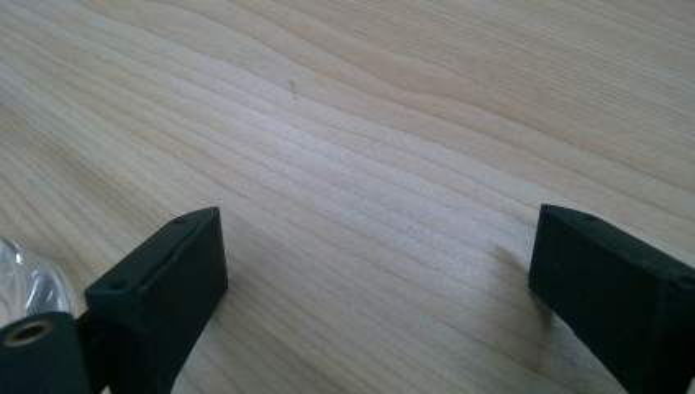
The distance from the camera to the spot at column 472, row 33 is 14.8 centimetres.
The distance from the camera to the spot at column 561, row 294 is 7.3 centimetres.
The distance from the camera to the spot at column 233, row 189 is 11.6 centimetres.
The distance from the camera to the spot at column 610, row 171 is 11.7 centimetres.
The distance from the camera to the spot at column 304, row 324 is 9.8 centimetres.
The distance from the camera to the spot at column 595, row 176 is 11.6 centimetres.
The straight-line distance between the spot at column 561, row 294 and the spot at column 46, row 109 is 17.5 centimetres.
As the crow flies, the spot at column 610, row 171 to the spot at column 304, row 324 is 11.0 centimetres.
